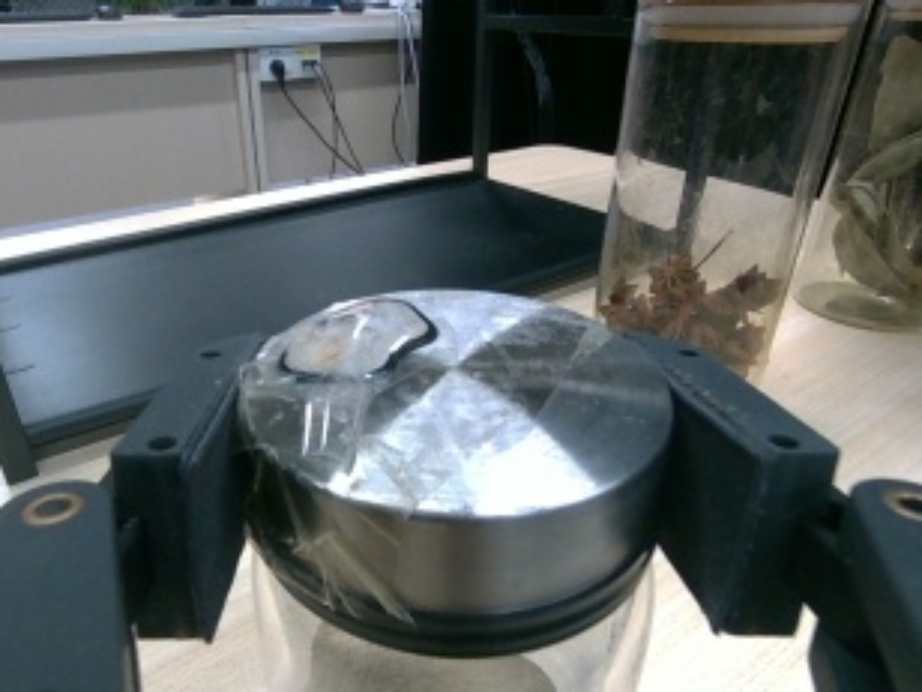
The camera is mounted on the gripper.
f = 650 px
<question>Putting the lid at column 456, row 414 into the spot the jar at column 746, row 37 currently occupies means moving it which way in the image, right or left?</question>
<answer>Right.</answer>
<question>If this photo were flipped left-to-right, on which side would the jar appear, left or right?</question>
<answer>Left.</answer>
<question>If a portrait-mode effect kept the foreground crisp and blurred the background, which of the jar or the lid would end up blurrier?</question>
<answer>The jar.</answer>
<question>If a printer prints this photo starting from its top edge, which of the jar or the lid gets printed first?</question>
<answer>The jar.</answer>
